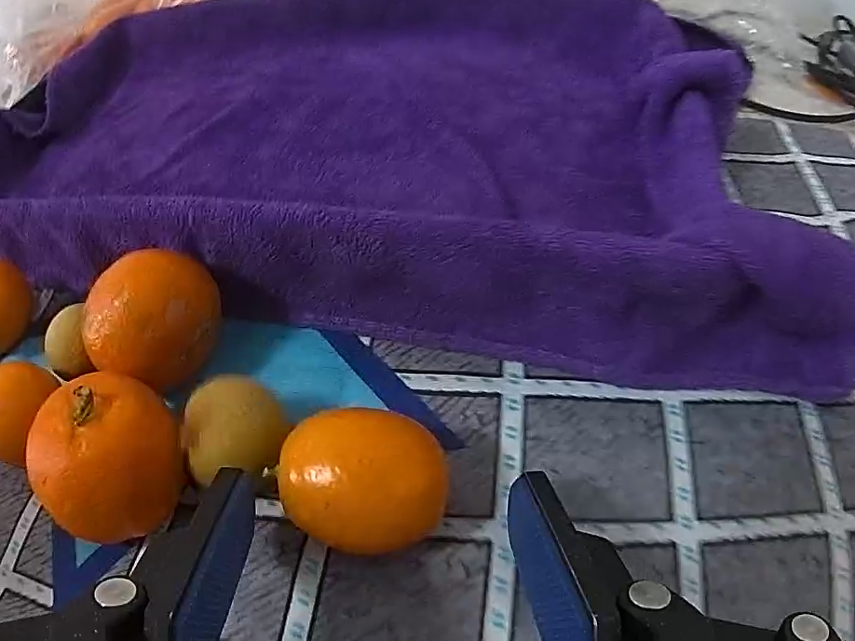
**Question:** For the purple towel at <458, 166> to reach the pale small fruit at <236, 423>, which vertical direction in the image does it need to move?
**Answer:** Down

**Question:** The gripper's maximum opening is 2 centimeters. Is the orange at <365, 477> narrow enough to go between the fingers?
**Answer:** No

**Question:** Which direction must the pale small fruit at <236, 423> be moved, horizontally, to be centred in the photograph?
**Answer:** Right

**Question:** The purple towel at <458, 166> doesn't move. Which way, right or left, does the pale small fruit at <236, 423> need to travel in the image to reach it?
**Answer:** Right

